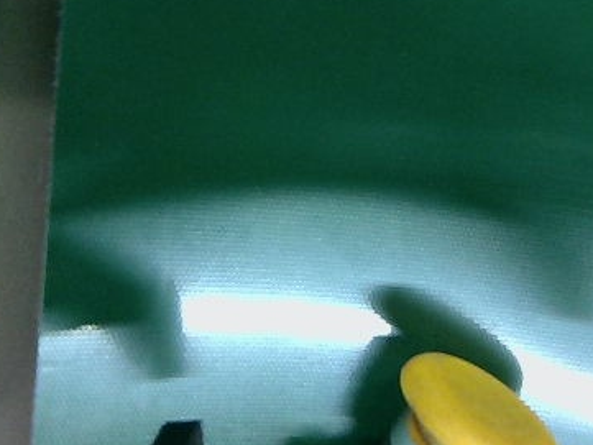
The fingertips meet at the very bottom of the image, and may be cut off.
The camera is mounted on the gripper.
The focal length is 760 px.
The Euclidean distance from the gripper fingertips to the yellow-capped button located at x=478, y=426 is 1.0 cm.
